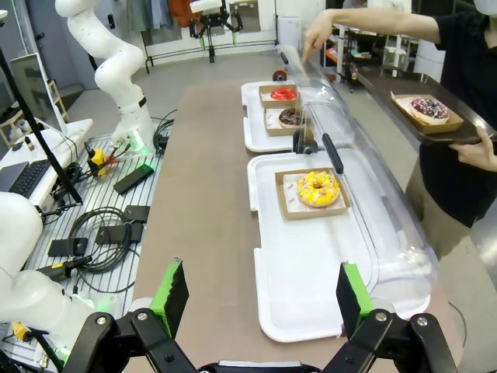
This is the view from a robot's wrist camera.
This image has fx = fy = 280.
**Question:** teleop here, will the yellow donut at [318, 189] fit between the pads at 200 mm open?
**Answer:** yes

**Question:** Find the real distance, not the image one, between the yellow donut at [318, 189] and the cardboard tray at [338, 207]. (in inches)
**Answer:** 2.3 in

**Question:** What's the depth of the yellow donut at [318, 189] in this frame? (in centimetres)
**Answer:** 59.9 cm

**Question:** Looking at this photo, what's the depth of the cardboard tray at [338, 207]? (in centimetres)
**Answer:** 57.6 cm

